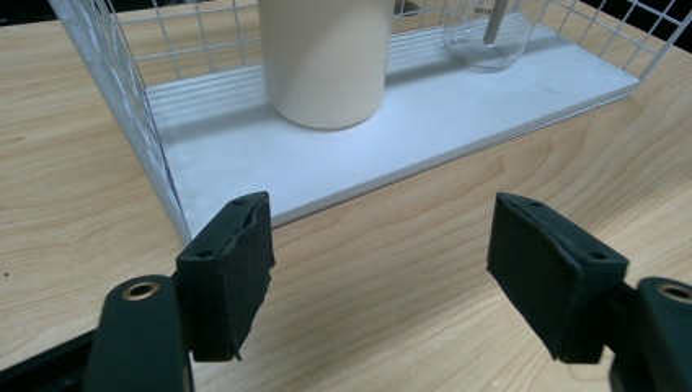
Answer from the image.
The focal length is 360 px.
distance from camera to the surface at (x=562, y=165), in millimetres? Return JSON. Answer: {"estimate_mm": 261}
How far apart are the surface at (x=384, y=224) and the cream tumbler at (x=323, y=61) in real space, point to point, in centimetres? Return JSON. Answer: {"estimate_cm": 10.2}
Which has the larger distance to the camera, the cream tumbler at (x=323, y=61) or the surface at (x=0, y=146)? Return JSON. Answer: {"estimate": "surface at (x=0, y=146)"}
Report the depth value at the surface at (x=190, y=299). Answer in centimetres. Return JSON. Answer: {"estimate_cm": 6.9}
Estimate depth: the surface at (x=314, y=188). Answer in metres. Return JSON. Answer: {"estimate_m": 0.211}
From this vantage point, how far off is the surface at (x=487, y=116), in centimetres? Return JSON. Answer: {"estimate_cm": 26.6}
